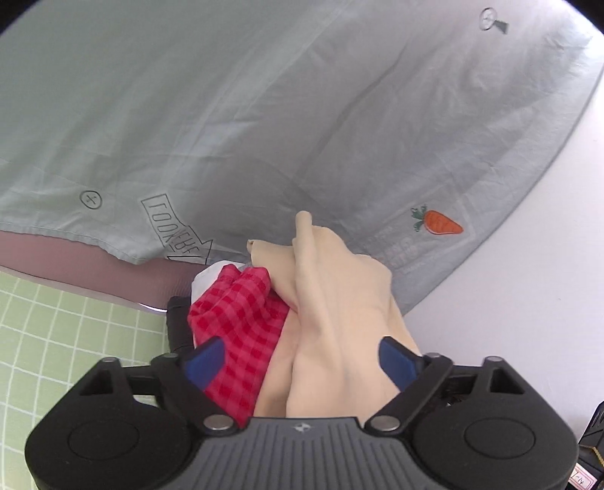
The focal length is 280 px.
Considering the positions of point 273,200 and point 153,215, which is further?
point 273,200

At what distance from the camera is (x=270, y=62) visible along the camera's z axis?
0.171 metres

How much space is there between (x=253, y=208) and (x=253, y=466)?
27.4cm

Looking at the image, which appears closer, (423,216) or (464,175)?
(464,175)

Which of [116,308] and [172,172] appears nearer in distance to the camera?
[172,172]

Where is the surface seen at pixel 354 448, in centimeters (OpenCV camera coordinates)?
(1.1, 3.7, 5.2)

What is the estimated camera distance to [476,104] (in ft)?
0.703

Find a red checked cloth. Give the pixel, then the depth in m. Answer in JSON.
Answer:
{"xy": [237, 324], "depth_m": 0.151}

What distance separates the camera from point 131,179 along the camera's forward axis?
0.231 m

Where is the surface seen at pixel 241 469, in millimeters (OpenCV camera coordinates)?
(-12, 38, 45)

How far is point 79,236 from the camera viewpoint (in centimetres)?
26.1

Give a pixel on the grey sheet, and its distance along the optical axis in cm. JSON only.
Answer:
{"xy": [226, 113], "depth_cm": 19.7}

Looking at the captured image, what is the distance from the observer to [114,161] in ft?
0.702

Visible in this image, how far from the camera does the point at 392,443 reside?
53 millimetres

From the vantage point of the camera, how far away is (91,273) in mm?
288

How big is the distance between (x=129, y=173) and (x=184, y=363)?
0.744 ft

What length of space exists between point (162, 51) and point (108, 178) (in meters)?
0.140

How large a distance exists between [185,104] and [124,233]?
0.165 metres

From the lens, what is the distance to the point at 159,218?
0.861 ft

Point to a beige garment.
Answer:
[339,301]
